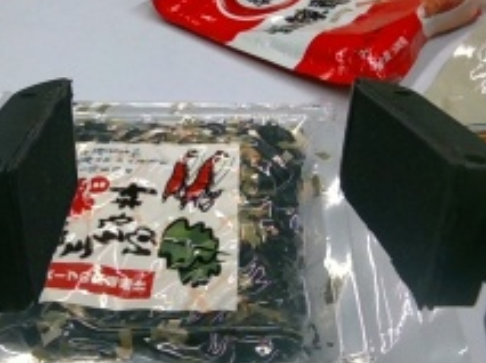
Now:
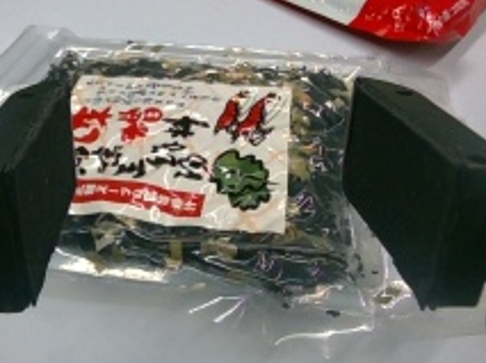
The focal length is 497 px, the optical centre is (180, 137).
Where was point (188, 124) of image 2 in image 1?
[135, 192]
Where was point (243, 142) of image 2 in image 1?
[192, 209]
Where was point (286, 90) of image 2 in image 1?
[234, 146]
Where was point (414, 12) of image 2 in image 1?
[355, 54]
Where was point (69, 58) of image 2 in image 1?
hidden
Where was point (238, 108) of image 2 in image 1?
[186, 170]
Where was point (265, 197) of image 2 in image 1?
[216, 270]
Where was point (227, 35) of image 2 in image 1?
[174, 87]
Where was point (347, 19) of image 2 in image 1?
[293, 63]
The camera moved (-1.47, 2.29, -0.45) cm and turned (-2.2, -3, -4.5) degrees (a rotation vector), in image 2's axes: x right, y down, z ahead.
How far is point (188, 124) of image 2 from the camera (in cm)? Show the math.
Same point in image 1: (135, 192)
Lens distortion: small
With the camera's turn undone = (135, 192) rotated by (2.2, 3, 4.5) degrees = (158, 170)
Disparity in y = 170 - 124 = 46 px
Pixels from centre = 170 - 137 = 33 px
Depth = (focal length * move down - pixels from centre * move ahead) / disparity = (497 * 2.29 - 33 * (-0.45)) / 46 = (1138.13 - (-14.85)) / 46 = 1152.98 / 46 = 25.1 cm
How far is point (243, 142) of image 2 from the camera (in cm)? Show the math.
Same point in image 1: (192, 209)
Lens distortion: small
With the camera's turn undone = (192, 209) rotated by (2.2, 3, 4.5) degrees = (213, 192)
Disparity in y = 192 - 142 = 50 px
Pixels from centre = 192 - 137 = 55 px
Depth = (focal length * move down - pixels from centre * move ahead) / disparity = (497 * 2.29 - 55 * (-0.45)) / 50 = (1138.13 - (-24.75)) / 50 = 1162.88 / 50 = 23.3 cm
